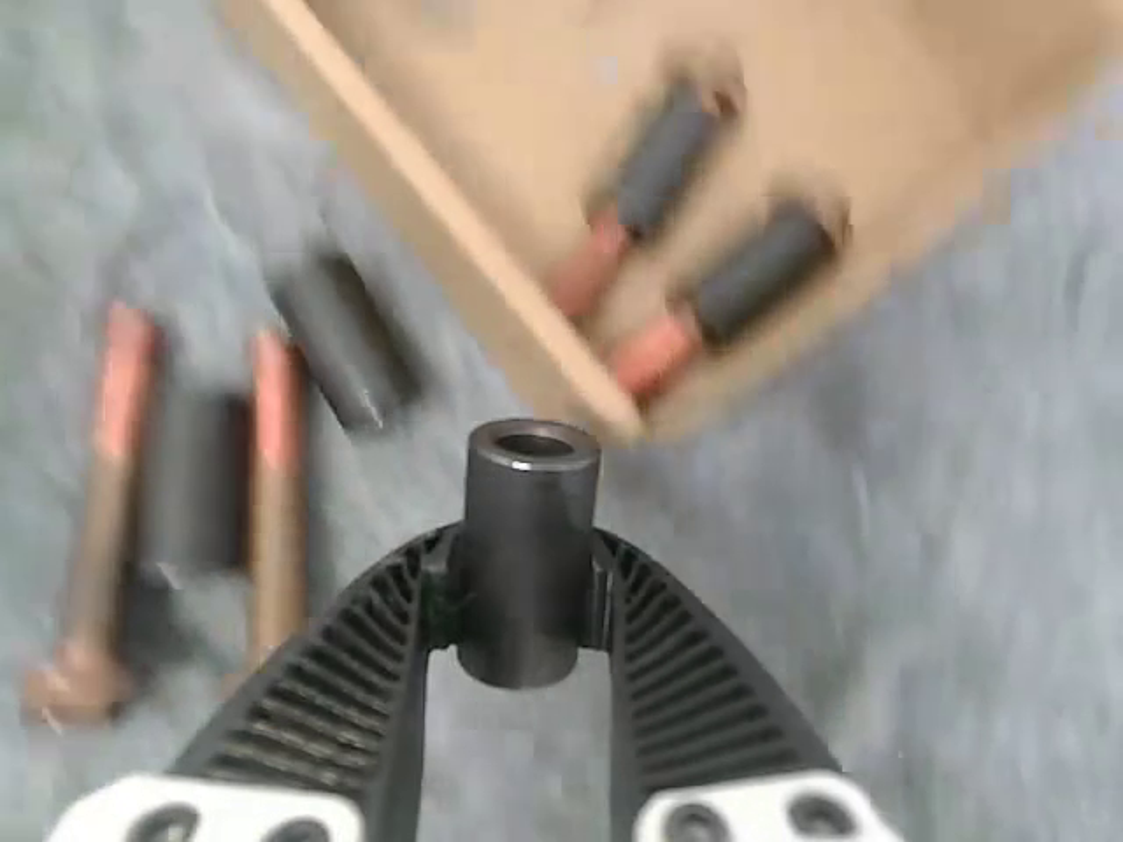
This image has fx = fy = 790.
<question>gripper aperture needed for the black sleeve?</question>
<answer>0.020 metres.</answer>
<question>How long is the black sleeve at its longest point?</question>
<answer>0.039 metres.</answer>
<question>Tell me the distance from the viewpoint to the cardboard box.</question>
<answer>0.141 metres.</answer>
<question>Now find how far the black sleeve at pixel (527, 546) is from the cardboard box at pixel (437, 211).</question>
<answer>0.065 metres.</answer>
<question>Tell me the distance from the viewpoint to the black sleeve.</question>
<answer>0.112 metres.</answer>
